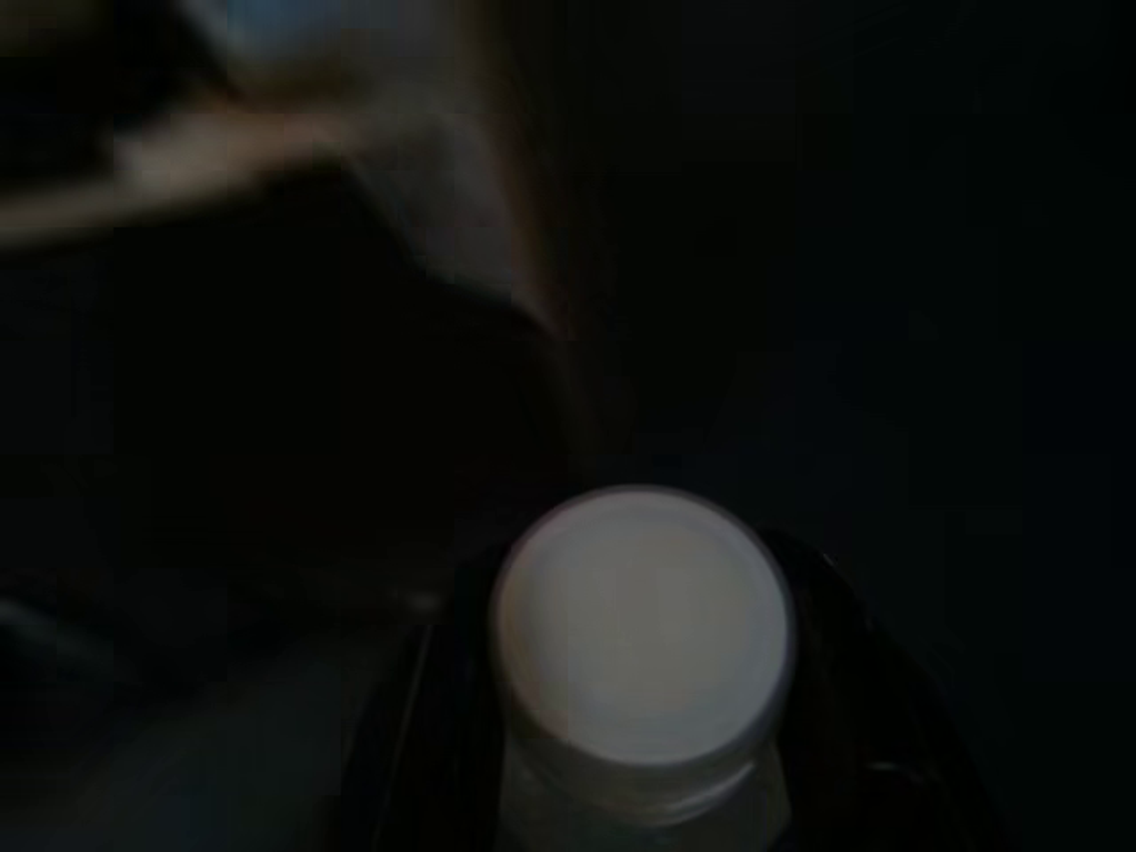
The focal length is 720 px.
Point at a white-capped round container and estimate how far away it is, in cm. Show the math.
Position in the image: (641, 616)
Opposite edges: (498, 674), (792, 638)
Size in the image = √((792 − 498)² + (674 − 638)²) = 296 px
Physical size ≈ 3.0 cm
Distance = focal length × physical size / size in the image = 720 × 3.0 / 296 = 7.3 cm
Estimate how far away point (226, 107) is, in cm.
79.0
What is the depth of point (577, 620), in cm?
7.6
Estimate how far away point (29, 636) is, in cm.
75.8
